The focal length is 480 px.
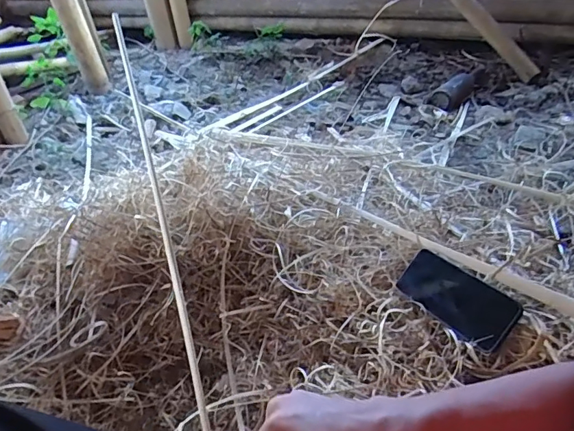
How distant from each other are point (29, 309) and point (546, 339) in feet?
2.740

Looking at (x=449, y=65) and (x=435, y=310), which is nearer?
(x=435, y=310)

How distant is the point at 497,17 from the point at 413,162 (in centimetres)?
102.9

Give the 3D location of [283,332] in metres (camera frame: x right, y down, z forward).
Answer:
(-0.006, 0.193, 0.800)

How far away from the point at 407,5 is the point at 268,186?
51.71 inches

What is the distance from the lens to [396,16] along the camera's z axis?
1.928 m

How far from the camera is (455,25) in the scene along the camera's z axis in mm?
1883

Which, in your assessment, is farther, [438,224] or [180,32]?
[180,32]

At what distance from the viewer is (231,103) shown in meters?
1.714

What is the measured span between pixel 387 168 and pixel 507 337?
1.695ft

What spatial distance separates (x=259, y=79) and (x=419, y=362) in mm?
1481

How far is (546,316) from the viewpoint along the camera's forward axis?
65.1cm

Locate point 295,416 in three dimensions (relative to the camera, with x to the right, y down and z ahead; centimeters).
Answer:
(0.7, 14.8, 35.8)

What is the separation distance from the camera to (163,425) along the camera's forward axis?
0.767 metres

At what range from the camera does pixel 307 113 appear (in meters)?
1.617

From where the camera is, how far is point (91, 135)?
5.145 feet

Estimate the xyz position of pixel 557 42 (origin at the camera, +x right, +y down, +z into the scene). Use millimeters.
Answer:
(1021, -652, 1829)

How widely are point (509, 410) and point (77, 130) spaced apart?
1582mm

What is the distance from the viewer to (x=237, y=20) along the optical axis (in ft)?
7.367

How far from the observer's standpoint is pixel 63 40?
2.020 m

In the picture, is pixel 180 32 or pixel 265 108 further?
pixel 180 32

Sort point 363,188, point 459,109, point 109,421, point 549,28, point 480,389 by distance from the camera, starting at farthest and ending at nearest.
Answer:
point 549,28
point 459,109
point 363,188
point 109,421
point 480,389

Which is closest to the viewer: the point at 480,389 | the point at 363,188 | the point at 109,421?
the point at 480,389
